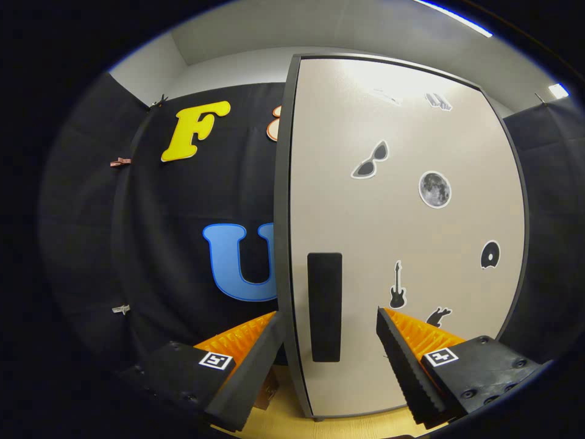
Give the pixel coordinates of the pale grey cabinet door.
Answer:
[422, 244]

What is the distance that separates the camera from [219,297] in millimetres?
609

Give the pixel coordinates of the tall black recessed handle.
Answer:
[325, 306]

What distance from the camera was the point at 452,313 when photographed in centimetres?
16.1

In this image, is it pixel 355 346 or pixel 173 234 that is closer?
pixel 355 346

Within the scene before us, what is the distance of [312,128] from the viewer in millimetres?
202

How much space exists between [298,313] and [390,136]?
24.5 centimetres

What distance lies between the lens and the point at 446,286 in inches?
6.56

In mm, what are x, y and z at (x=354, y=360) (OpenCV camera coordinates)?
(66, 199, 177)

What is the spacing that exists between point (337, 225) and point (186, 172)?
2.194 ft

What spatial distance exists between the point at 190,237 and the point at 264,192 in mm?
314

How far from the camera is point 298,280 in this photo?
19.2cm

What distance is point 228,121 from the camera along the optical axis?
670 mm

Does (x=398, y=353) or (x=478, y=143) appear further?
(x=478, y=143)

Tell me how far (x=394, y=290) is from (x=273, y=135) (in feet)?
2.220

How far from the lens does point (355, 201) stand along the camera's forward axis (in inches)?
7.48

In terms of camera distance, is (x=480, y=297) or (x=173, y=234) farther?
(x=173, y=234)

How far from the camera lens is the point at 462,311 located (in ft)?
0.518

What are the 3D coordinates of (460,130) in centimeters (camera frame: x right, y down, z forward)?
(21.9, -14.7, 17.3)
